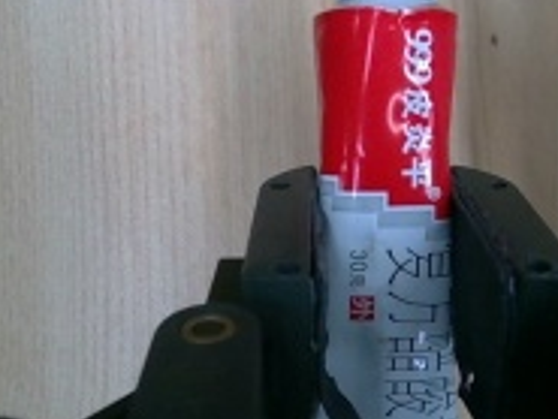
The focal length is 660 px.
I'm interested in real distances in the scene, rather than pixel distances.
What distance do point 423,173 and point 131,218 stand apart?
73mm

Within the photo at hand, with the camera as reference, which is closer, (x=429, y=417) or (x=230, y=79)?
(x=429, y=417)

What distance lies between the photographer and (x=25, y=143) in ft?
0.458

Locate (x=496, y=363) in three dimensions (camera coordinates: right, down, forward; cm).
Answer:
(2.4, 1.7, 7.3)

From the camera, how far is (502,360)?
0.233 ft

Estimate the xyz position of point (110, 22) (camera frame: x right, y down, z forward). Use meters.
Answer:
(-0.035, -0.039, 0.138)

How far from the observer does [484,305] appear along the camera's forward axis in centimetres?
7.6

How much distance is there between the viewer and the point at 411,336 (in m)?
0.086

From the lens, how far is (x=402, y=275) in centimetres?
8.6

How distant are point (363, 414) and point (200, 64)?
81mm

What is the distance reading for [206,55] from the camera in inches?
5.40

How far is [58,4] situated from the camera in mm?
139

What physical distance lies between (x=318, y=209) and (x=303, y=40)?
0.057m

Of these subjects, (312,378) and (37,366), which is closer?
(312,378)

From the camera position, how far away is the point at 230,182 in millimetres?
137

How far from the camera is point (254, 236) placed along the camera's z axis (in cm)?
8.3

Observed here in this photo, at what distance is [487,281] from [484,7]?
80 millimetres

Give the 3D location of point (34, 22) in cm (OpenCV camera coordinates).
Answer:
(-5.1, -3.9, 13.9)

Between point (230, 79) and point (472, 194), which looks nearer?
point (472, 194)
